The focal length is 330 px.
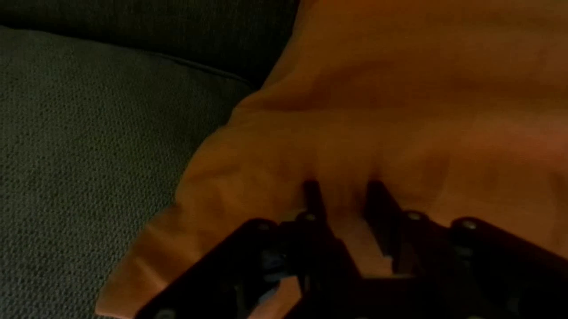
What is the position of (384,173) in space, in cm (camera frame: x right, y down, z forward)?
(5.0, 0.6, 16.2)

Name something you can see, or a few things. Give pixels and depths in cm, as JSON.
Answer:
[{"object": "orange pillow", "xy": [399, 129], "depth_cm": 16.2}]

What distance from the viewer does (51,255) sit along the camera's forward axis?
191 mm

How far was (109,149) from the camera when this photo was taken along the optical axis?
0.230 m

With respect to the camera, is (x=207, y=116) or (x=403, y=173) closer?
(x=403, y=173)

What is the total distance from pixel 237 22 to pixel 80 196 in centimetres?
21.1

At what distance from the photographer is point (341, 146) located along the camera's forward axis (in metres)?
0.163

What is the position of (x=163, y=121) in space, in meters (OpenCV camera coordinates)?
(-0.097, -0.032, 0.258)

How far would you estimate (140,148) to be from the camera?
23.9cm

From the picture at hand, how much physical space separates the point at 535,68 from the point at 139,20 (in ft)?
1.006

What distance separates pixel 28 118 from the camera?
8.72 inches

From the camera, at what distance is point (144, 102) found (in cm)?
26.2

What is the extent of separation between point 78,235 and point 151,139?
8.1 cm

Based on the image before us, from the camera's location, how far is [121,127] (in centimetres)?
24.1

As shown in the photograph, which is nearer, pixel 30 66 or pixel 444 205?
pixel 444 205

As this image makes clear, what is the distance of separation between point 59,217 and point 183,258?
0.096 m

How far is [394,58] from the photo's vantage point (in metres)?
0.174

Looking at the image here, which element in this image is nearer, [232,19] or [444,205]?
[444,205]
